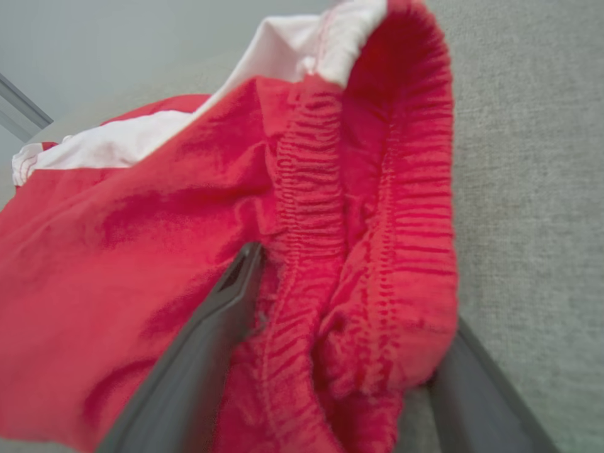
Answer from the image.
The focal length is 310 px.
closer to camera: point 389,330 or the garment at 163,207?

Point 389,330 sits closer.

